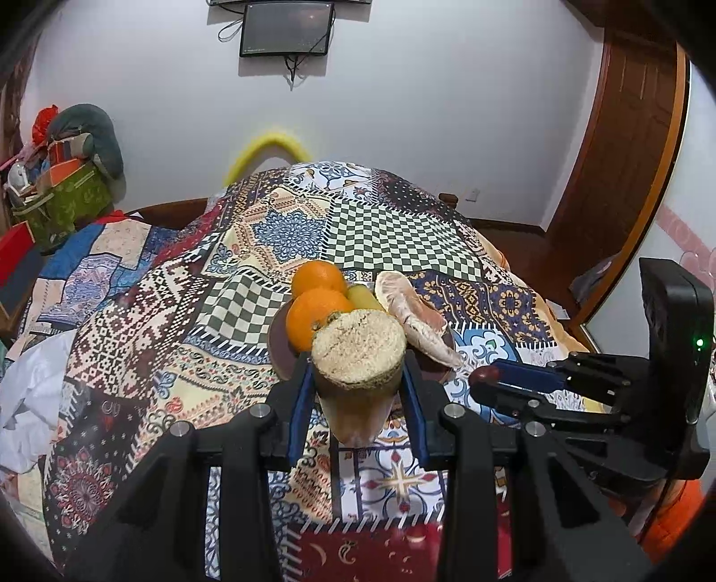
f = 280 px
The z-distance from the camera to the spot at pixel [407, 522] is 5.9 in.
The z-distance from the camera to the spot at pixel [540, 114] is 50.3 in.
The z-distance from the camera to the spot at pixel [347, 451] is 7.8 in.
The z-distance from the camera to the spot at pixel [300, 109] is 44.1 in.
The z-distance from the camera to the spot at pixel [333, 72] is 40.0 in.
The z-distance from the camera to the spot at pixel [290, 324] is 9.6 in.
